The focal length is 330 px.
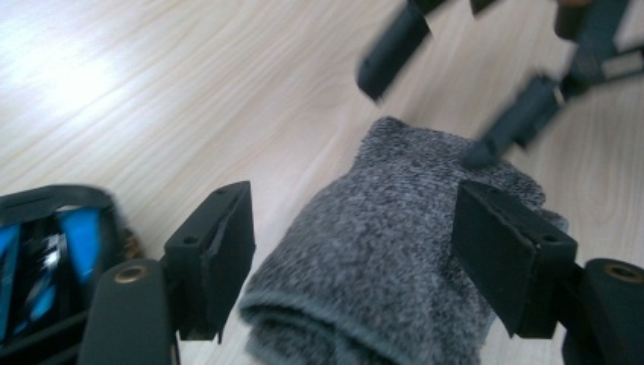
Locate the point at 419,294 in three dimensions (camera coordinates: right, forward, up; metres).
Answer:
(0.029, 0.098, -0.033)

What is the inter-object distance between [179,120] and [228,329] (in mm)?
128

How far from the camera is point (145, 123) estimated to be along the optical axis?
20.1cm

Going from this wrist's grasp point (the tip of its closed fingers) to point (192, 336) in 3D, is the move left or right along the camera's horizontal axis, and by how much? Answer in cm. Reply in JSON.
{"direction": "left", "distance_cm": 3.7}

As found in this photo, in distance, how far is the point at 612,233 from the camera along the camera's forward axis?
18.8 cm

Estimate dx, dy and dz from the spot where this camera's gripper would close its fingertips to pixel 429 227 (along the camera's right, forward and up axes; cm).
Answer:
(2.9, 0.5, -0.8)

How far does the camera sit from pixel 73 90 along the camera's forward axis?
8.28 inches

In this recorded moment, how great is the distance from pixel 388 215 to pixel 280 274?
0.05 m

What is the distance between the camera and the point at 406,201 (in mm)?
129

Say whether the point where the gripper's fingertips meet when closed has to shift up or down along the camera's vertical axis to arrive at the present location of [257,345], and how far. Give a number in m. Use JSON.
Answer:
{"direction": "down", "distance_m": 0.040}

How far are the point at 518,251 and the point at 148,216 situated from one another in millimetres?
167

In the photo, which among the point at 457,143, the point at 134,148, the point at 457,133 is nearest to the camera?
the point at 457,143

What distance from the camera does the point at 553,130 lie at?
227mm

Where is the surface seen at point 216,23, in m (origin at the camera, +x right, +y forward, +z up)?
(-0.083, 0.258, 0.125)

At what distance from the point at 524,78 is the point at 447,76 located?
64 mm

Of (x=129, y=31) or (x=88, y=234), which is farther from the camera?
(x=129, y=31)

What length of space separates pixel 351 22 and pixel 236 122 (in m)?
0.14

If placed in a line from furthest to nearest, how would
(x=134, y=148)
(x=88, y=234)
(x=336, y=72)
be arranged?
1. (x=336, y=72)
2. (x=134, y=148)
3. (x=88, y=234)

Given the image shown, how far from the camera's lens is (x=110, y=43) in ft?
0.78

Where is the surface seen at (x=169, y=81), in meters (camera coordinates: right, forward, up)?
(-0.103, 0.222, 0.069)

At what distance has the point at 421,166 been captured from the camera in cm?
15.2

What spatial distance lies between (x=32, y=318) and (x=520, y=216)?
0.16 m

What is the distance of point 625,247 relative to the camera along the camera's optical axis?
0.604ft

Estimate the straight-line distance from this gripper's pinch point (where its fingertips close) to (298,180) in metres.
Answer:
0.08

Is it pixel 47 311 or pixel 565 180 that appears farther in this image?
pixel 565 180

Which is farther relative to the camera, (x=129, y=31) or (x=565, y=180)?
(x=129, y=31)

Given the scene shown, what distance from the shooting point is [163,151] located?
0.629ft
